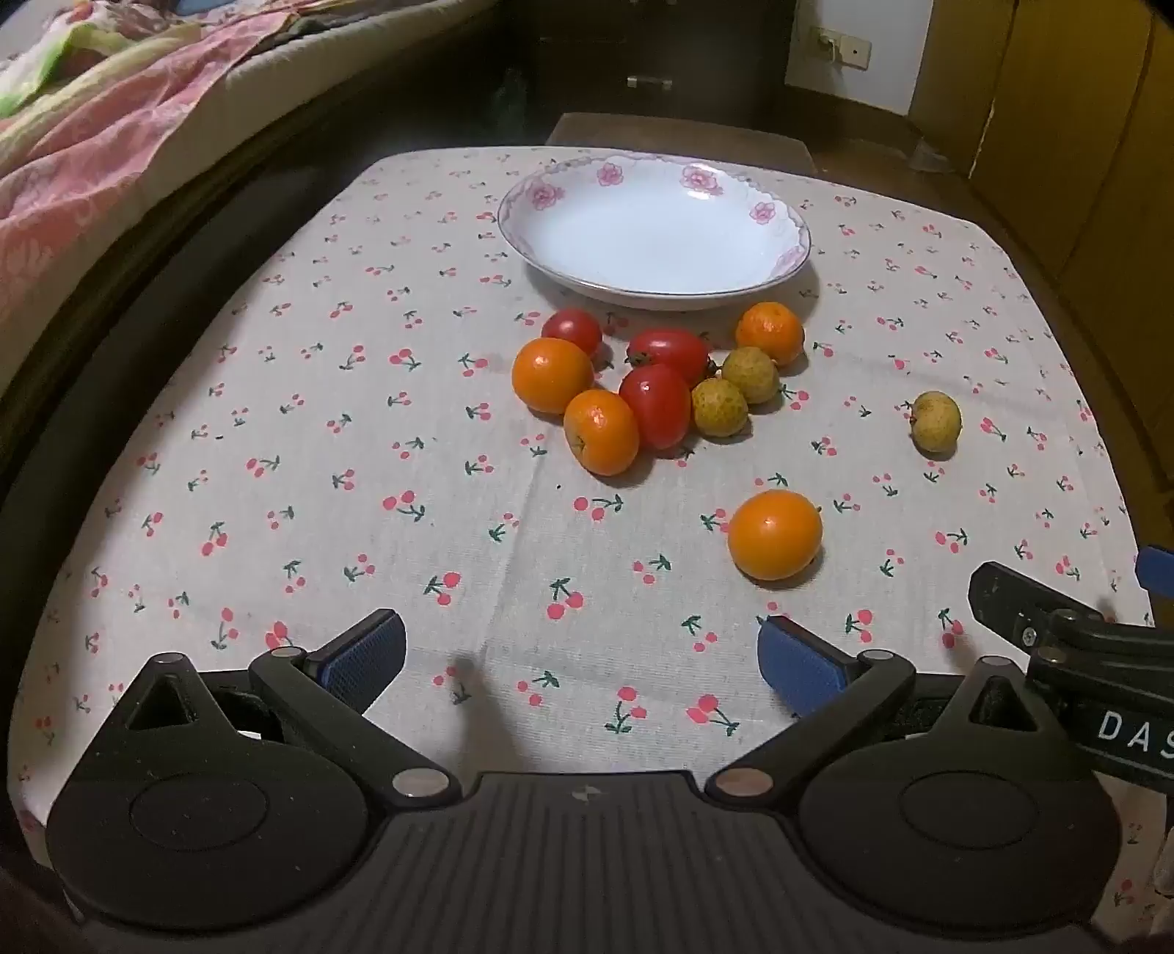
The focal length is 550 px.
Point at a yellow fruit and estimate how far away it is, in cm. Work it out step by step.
Position in the image: (719, 405)
Opposite edges: (716, 378), (723, 436)
Apparent span = sqrt((723 - 716)**2 + (436 - 378)**2) = 58 px
Actual span ~ 2.5 cm
Depth = focal length * actual span / apparent span = 550 * 2.5 / 58 = 23.7 cm
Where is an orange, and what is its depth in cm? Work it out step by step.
Position in the image: (776, 531)
Opposite edges: (775, 490), (775, 580)
Apparent span = 580 - 490 = 90 px
Actual span ~ 3.3 cm
Depth = focal length * actual span / apparent span = 550 * 3.3 / 90 = 20.2 cm
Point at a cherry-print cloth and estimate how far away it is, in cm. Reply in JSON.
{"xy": [340, 455], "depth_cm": 23.4}
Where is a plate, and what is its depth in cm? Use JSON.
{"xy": [637, 230], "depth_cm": 32.5}
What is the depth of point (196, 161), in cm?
25.6
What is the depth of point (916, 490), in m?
0.22
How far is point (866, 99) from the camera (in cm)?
107.1
